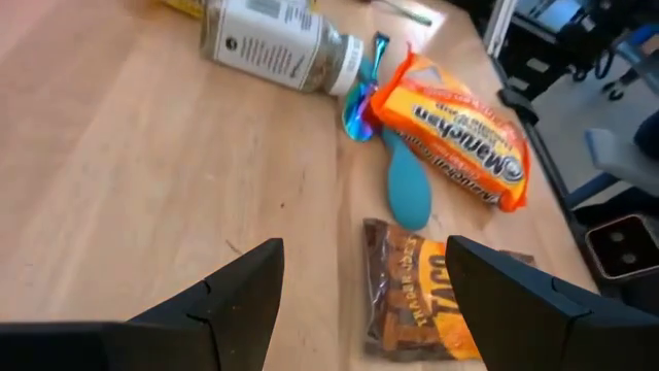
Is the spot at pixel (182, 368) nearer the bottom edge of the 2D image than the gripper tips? Yes.
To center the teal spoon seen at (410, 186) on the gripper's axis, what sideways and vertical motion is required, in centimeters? It's 4.3 centimeters to the right and 2.1 centimeters down in the gripper's frame.
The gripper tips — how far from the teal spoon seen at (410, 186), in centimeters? Close to 12.7 centimeters.
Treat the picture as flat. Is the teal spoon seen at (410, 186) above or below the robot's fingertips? The teal spoon seen at (410, 186) appears above the robot's fingertips in the picture.
